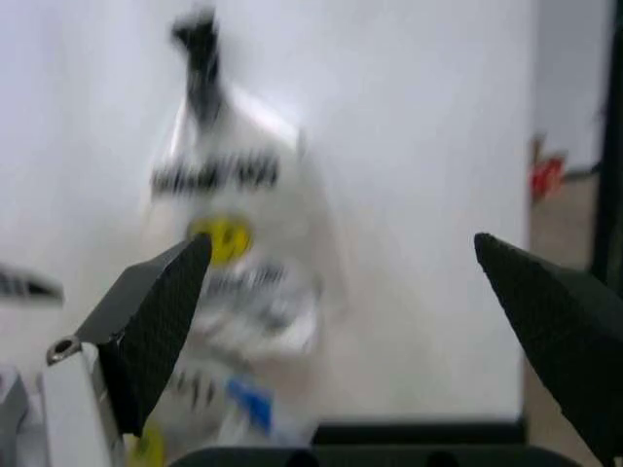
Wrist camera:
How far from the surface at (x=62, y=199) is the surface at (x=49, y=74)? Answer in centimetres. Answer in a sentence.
The segment joining the surface at (x=49, y=74) and the surface at (x=62, y=199) has a length of 17.9 cm.
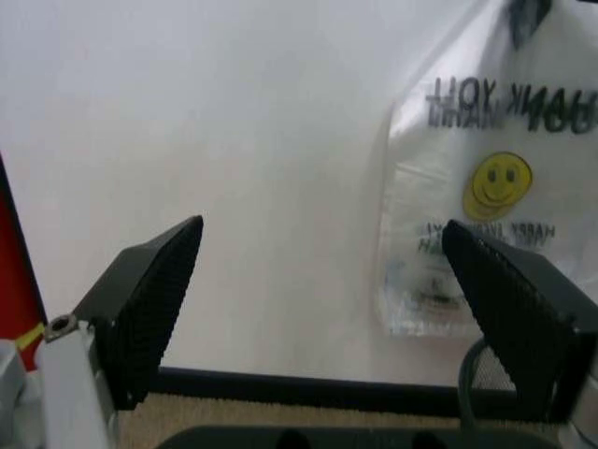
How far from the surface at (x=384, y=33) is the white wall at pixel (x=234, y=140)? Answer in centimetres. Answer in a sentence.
The segment joining the white wall at pixel (x=234, y=140) and the surface at (x=384, y=33) has a length of 24.6 cm.
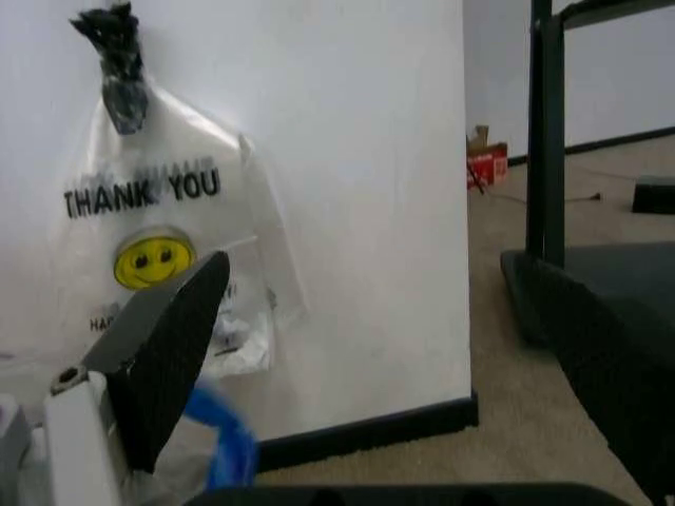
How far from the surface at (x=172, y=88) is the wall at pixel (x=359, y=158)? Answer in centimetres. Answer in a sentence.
The segment joining the wall at pixel (x=359, y=158) and the surface at (x=172, y=88) has a length of 30.2 cm.
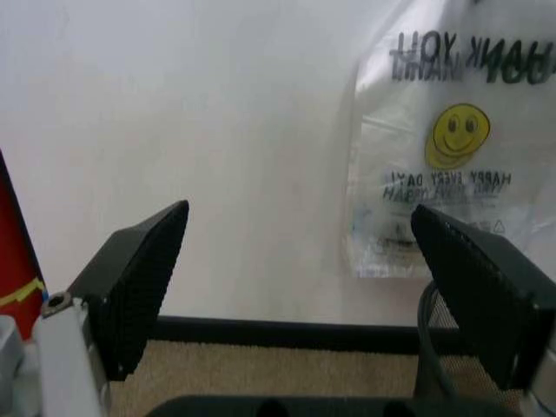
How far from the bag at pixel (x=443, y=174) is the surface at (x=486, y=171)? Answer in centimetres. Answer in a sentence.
The segment joining the surface at (x=486, y=171) and the bag at pixel (x=443, y=174) has a length of 7.3 cm.
